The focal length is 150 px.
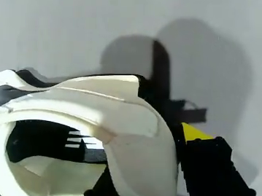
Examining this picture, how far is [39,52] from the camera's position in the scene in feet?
0.56

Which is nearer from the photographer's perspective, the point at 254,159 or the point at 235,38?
the point at 235,38

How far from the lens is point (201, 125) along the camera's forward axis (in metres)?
0.15

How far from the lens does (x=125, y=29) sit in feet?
0.48

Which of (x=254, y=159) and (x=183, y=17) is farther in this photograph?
(x=254, y=159)

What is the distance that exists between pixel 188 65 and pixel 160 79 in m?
0.03

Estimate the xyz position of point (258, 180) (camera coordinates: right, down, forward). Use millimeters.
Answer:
(189, 153, 162)

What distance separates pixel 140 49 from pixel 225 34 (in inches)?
3.68

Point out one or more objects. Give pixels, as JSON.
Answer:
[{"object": "white shoe", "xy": [116, 120]}]

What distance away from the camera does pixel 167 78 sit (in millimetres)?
151

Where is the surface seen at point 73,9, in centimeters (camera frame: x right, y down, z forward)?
(-7.3, -9.6, 15.2)

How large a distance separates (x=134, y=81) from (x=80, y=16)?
0.10 metres

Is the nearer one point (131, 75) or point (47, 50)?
point (131, 75)

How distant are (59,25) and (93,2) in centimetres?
5.0

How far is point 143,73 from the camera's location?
15.3 centimetres

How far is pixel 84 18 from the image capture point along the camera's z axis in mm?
152

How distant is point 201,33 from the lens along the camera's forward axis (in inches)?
5.33

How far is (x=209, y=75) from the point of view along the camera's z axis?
0.14 metres
